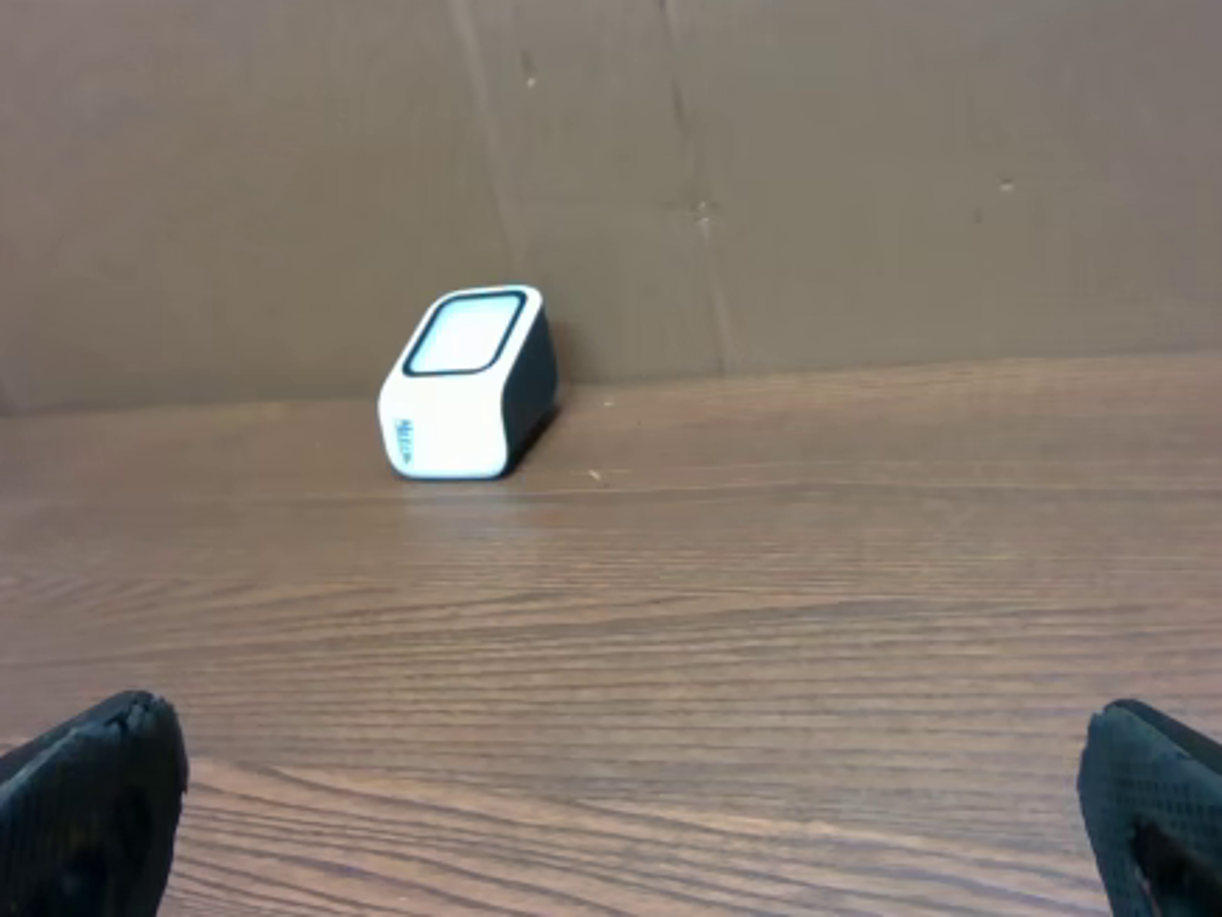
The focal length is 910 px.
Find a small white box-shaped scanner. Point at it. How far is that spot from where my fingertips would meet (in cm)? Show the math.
Where the fingertips would meet: pixel (650, 742), depth: about 9.5 cm
Small white box-shaped scanner: pixel (471, 390), depth: about 56.3 cm
Forward = object depth - fingertip depth = 56.3 - 9.5 = 46.8 cm
Right of the fingertips: about -11.2 cm
Down from the fingertips: about -4.7 cm
Total distance = sqrt(forward^2 + right^2 + down^2) = sqrt(46.8^2 + (-11.2)^2 + (-4.7)^2) = 48.4 cm
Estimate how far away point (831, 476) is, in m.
0.506
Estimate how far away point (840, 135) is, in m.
0.571
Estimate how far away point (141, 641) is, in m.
0.478
